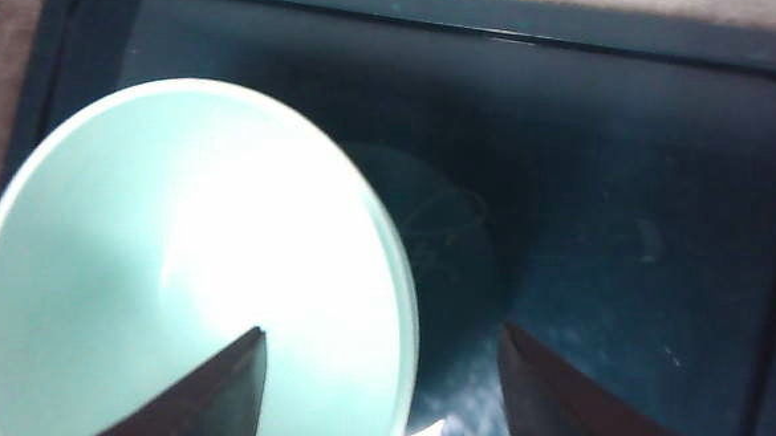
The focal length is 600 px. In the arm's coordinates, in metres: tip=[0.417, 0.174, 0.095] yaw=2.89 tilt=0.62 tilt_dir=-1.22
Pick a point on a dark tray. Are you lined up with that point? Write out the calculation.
Dark tray: pixel (608, 218)
Going straight down, the gripper lands at: (393, 342)
Error right in the image ≈ 0.044 m
Error up in the image ≈ 0.030 m
Image right, in the arm's axes = (cos(yaw), sin(yaw)) = (cos(2.89), sin(2.89)) = (-0.969, 0.249)
Image up, in the arm's axes = (-sin(yaw), cos(yaw)) = (-0.249, -0.969)
Move = error right × image right + error up × image up = 0.044 × (-0.969, 0.249) + 0.030 × (-0.249, -0.969) = (-0.050, -0.018) m
Goal = tip + move = (0.417, 0.174) + (-0.050, -0.018) = (0.367, 0.156) m
Distance to move = √((-0.050)² + (-0.018)²) = 0.053 m
Lined up (within 0.02 m)? 0.053 ≥ 0.02, so no
